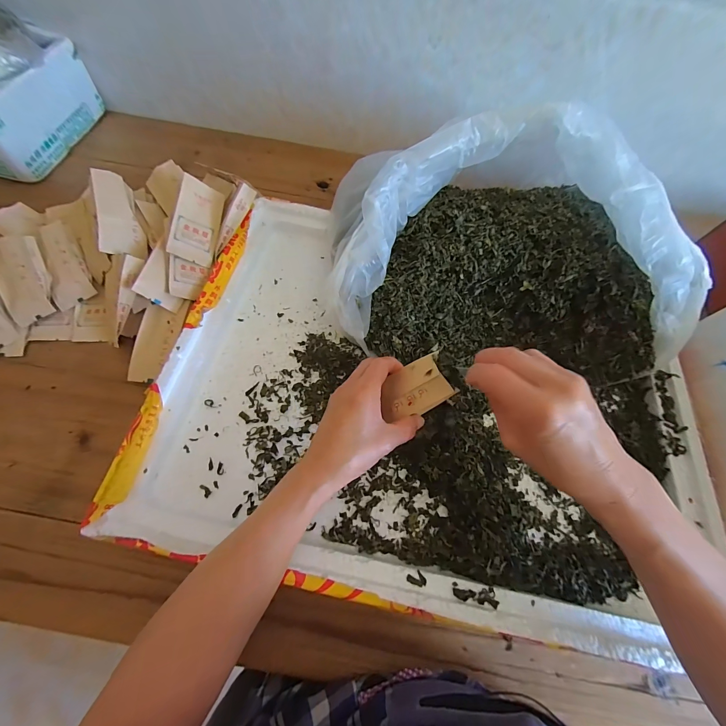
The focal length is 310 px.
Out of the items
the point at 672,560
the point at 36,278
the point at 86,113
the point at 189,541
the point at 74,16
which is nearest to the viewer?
the point at 672,560

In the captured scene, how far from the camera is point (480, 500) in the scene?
1.064ft

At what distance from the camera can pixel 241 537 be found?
251mm

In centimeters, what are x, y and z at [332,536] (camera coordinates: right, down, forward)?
(-3.0, 17.3, 31.3)

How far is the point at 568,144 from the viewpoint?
0.982 ft

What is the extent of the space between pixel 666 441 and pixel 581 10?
0.537 metres

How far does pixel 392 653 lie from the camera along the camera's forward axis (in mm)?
293

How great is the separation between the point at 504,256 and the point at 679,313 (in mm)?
183

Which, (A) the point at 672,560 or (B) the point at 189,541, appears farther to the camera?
(B) the point at 189,541

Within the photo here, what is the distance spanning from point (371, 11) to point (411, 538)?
663 millimetres

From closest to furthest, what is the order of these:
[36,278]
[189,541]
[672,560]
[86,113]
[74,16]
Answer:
[672,560] → [189,541] → [36,278] → [74,16] → [86,113]

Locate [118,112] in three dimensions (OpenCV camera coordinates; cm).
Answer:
(-46.9, -48.1, 60.4)

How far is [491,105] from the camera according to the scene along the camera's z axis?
19.61 inches

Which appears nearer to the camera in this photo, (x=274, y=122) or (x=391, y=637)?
(x=391, y=637)

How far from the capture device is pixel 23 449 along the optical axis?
1.127 feet

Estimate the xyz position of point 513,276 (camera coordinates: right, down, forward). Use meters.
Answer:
(0.179, -0.103, 0.375)

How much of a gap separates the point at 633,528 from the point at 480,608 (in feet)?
0.488

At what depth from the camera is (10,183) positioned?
20.37 inches

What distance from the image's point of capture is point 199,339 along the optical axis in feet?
1.211

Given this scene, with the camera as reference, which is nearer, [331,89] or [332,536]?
[332,536]

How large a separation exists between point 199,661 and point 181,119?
799 mm

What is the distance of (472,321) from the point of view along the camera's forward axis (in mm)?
396

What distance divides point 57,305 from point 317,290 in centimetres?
32.6
